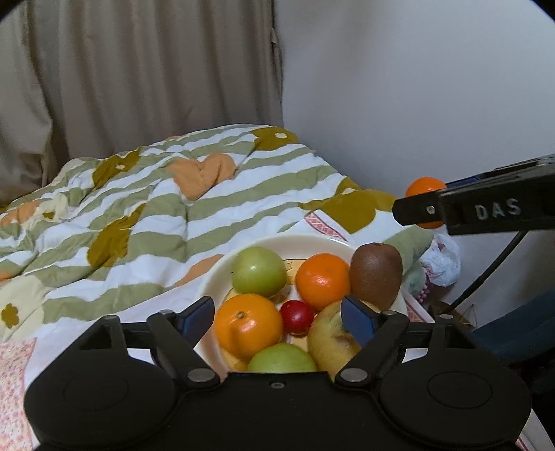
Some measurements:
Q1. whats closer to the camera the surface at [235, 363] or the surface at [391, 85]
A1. surface at [235, 363]

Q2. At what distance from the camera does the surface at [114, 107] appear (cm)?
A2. 91.2

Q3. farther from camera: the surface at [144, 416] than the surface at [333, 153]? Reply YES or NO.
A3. NO.

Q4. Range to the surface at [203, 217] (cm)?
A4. 67.4

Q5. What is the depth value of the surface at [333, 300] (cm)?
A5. 23.0

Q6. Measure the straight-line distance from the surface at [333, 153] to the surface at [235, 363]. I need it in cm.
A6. 97.4

